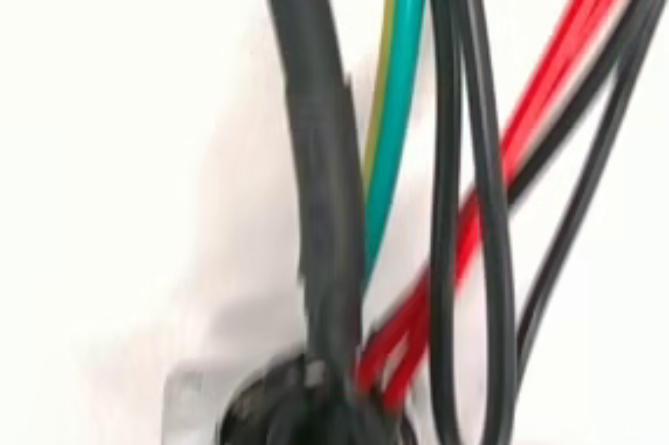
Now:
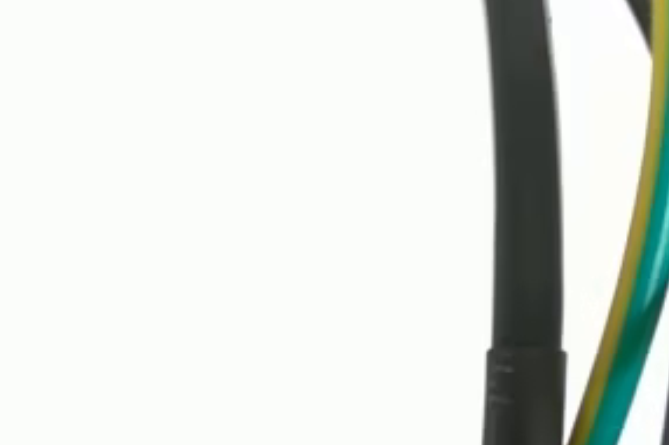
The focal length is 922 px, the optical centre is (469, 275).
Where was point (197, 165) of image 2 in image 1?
out of view
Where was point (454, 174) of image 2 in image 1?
out of view
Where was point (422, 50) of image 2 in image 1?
out of view
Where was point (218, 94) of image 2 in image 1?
out of view
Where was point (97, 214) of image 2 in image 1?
out of view
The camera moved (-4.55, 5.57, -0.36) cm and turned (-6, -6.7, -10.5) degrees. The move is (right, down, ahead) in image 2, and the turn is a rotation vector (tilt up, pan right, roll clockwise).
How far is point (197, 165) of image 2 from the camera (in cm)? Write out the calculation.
In image 1: out of view, so can't triangulate
Estimated depth ≈ 16.0 cm
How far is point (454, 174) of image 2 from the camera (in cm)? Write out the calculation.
In image 1: out of view, so can't triangulate
Estimated depth ≈ 15.5 cm
